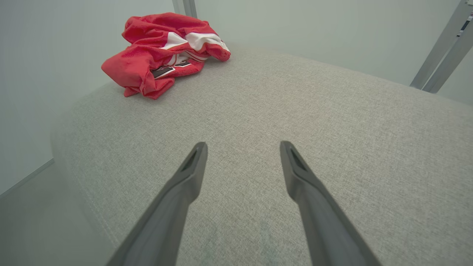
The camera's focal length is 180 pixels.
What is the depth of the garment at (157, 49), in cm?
32.9
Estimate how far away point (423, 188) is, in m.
0.177
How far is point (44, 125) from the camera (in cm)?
58.3
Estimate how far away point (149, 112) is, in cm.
30.7
